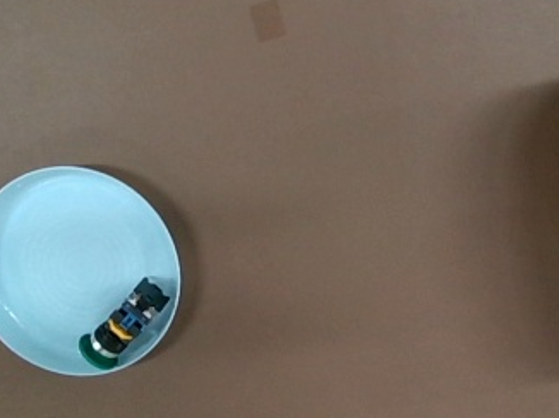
the light blue bowl @ (43, 271) depth estimate	60.0 centimeters
pixel (96, 55) to the light blue bowl @ (43, 271) straight line	19.4 centimeters
pixel (76, 290) distance from pixel (395, 136)	30.8 centimeters
pixel (395, 136) z-depth	53.9 centimeters
